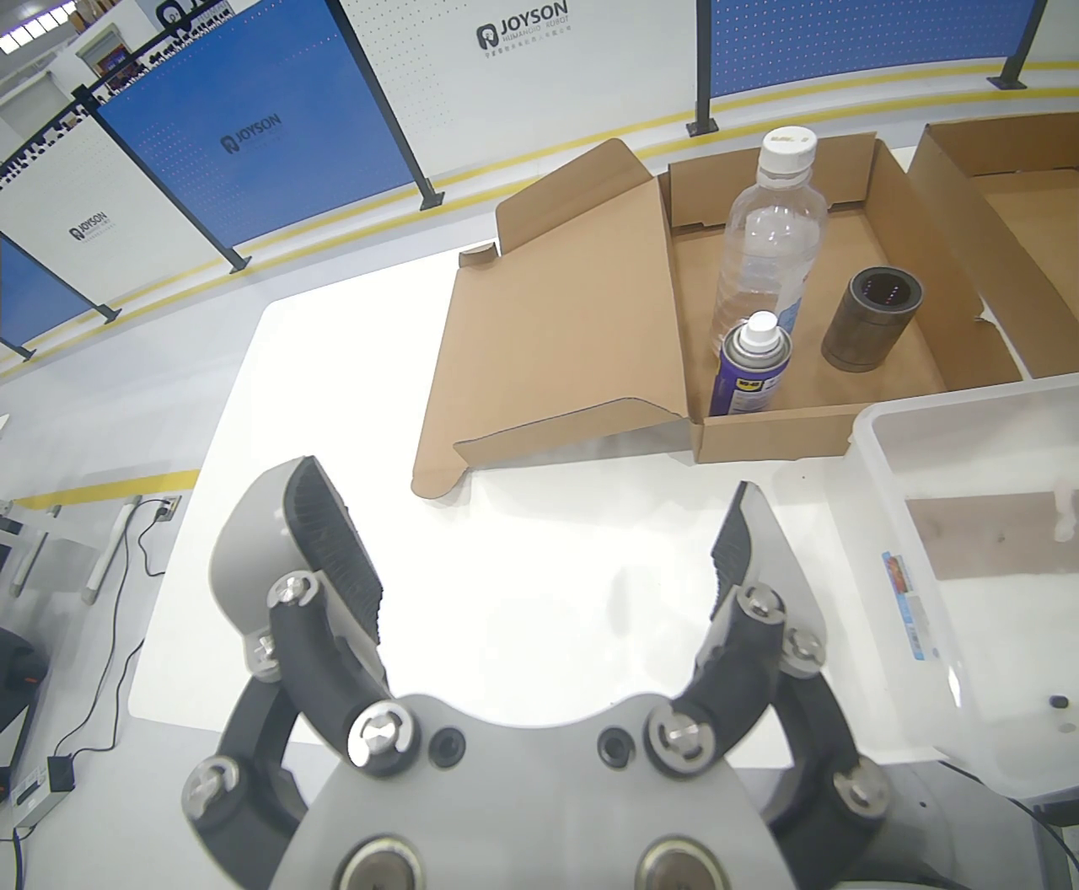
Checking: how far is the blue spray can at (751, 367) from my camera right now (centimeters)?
That's 26.5 cm.
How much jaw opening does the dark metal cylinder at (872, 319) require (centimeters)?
I'd say 5.2 cm.
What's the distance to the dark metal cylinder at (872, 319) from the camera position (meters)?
The depth is 0.287 m.
